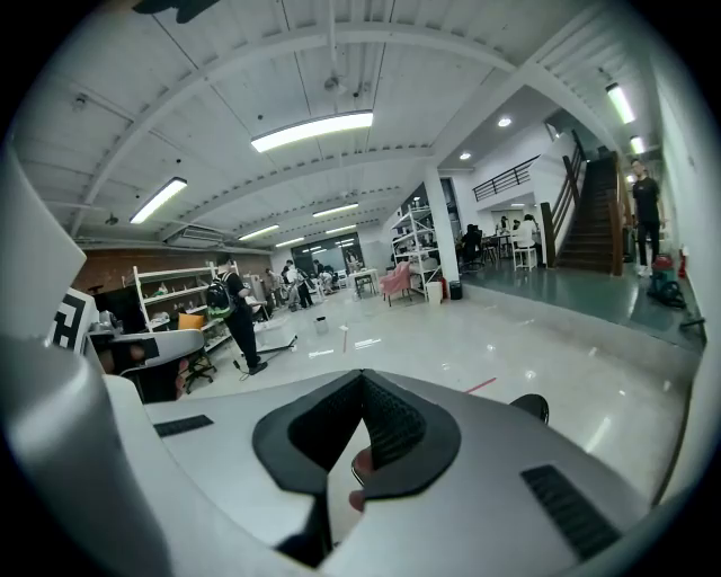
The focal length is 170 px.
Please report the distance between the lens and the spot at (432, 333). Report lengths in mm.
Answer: 2091
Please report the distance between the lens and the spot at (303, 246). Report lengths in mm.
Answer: 4648
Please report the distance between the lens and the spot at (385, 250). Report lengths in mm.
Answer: 4920
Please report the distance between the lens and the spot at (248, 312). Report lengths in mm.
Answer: 1936
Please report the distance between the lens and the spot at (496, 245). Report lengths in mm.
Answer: 4271
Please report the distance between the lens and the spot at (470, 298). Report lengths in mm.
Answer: 2772
